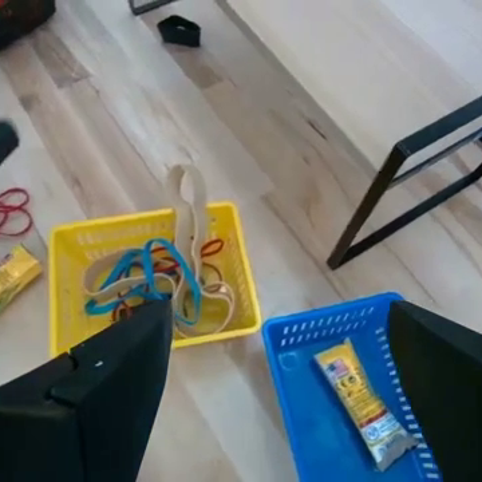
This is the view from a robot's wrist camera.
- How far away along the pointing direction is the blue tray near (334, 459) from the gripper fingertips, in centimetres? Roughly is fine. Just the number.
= 16
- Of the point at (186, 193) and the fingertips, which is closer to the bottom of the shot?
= the fingertips
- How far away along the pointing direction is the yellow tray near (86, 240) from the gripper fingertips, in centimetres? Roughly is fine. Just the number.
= 25
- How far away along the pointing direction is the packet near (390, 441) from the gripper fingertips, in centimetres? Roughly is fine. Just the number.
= 15
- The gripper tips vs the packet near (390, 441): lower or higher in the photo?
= higher
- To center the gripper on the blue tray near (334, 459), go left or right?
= right
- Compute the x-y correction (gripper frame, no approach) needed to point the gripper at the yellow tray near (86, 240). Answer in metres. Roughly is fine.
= left 0.14, down 0.07
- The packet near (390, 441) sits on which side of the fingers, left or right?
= right
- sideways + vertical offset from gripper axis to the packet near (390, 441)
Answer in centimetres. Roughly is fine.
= right 10, down 19
